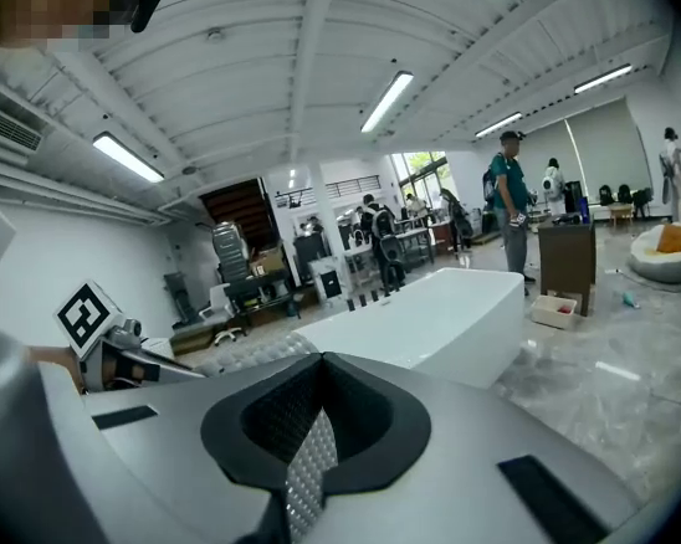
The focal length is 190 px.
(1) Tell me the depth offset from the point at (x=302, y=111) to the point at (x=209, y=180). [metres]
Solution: ~0.85 metres
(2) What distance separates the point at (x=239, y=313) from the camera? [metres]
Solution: ~2.89 metres
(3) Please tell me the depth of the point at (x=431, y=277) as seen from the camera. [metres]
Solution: ~1.63 metres
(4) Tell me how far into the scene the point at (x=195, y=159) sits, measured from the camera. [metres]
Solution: ~1.84 metres
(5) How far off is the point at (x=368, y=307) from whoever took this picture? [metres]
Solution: ~1.43 metres
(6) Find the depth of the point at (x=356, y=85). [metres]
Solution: ~1.77 metres
